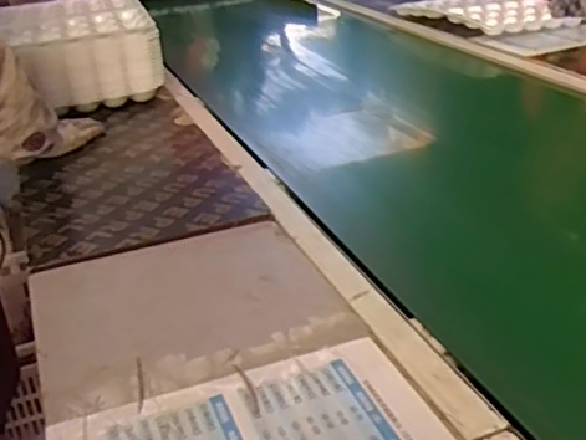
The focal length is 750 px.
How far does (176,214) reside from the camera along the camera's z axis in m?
0.95

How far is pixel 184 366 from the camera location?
676mm

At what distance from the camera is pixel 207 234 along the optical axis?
0.92m

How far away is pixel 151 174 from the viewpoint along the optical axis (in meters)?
1.08

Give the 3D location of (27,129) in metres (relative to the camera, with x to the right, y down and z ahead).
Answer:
(-0.373, -0.127, 1.041)

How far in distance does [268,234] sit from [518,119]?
1303 millimetres

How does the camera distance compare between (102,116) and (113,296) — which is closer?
(113,296)

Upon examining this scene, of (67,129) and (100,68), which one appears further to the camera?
(100,68)

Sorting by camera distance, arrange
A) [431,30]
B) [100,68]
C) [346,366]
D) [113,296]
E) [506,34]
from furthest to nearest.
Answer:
[431,30]
[506,34]
[100,68]
[113,296]
[346,366]

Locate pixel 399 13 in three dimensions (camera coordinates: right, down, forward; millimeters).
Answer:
(289, -561, 2013)

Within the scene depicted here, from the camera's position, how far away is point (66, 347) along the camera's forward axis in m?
0.71

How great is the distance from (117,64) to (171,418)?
3.002 ft

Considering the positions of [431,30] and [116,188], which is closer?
[116,188]

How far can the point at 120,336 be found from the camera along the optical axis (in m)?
0.71

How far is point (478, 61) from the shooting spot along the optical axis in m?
1.80

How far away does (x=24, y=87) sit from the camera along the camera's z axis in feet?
3.26

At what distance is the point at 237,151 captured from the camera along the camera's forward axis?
3.872 feet

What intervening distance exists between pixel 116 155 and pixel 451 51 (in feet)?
3.48

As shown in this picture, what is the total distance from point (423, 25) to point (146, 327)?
4.725 feet

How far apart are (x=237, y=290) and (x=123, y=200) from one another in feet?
0.99

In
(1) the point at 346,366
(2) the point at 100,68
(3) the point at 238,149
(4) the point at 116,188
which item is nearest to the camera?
(1) the point at 346,366

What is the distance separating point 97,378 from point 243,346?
13.5 cm

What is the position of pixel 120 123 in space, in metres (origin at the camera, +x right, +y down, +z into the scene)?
(-0.307, -0.171, 1.315)
